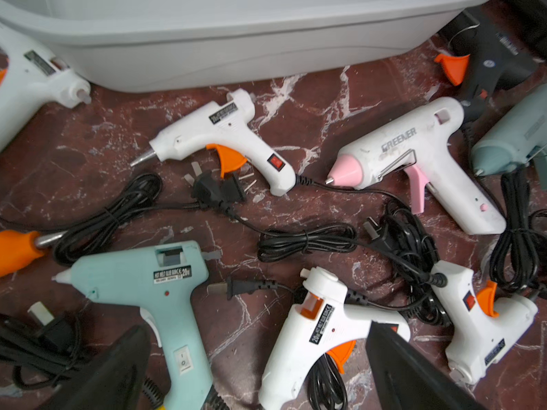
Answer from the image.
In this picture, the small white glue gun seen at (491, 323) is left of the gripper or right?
Easy: right.
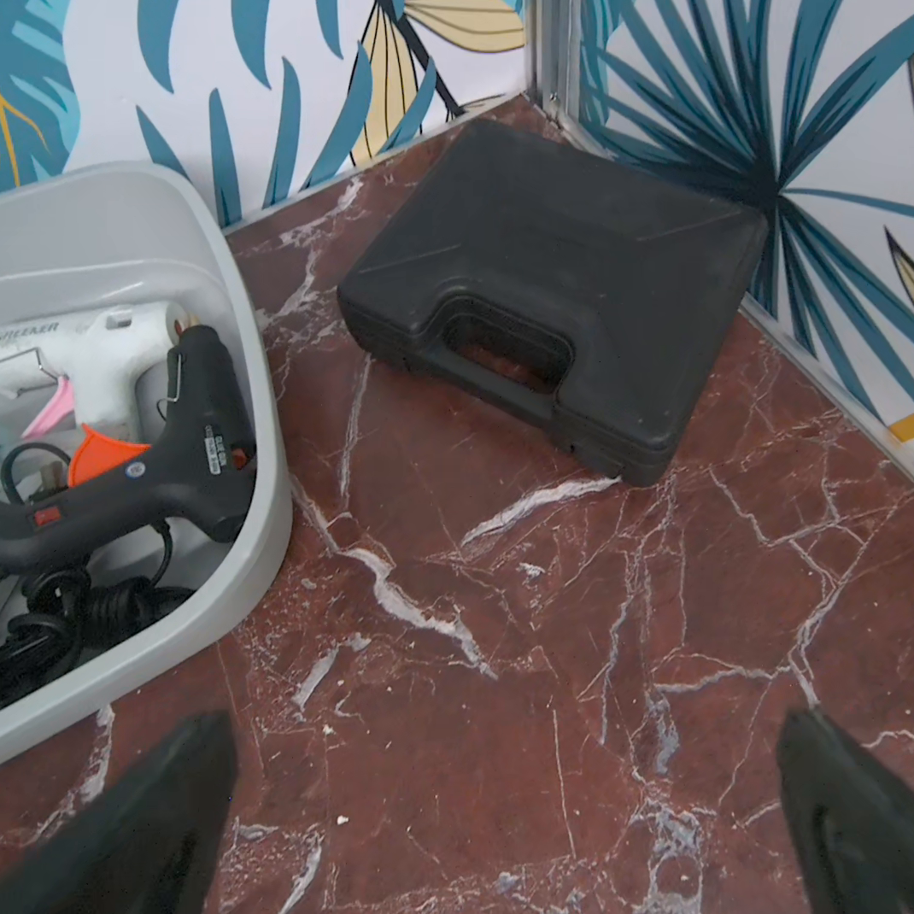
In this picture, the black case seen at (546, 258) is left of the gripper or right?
Easy: right.
